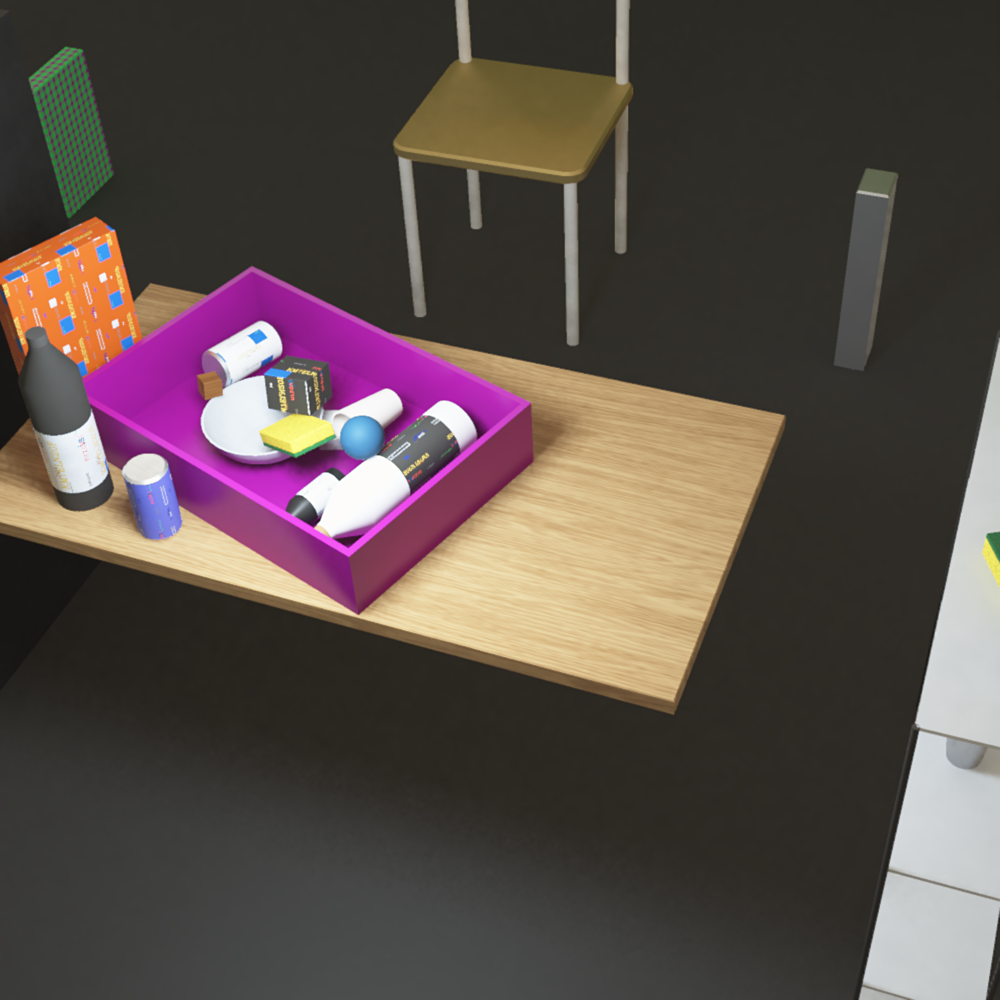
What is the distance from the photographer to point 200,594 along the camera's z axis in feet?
10.19

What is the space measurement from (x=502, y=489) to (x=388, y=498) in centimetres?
19.3

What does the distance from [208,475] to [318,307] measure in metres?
0.42

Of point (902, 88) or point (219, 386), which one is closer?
point (219, 386)

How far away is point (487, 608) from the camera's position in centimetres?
222.7

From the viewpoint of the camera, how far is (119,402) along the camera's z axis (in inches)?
99.26

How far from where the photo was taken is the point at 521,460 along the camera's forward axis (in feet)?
7.91

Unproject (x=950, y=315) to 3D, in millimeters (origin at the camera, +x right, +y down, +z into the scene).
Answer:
(1040, -426, 3635)

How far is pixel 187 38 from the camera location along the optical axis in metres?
4.78

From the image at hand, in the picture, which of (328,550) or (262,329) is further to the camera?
(262,329)

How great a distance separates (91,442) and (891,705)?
147.1 cm

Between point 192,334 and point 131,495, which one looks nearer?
point 131,495

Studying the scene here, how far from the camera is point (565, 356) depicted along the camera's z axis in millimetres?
3591

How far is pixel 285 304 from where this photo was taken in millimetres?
2629

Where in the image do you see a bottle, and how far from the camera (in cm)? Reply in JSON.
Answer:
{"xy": [397, 471], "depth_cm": 232.1}

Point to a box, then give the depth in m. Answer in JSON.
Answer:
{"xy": [298, 385], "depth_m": 2.387}

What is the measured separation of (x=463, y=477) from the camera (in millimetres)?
2297

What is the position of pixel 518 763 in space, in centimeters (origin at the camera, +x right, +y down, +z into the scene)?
(3.3, 46.4, 277.5)

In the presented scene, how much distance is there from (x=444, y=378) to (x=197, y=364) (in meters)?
0.46
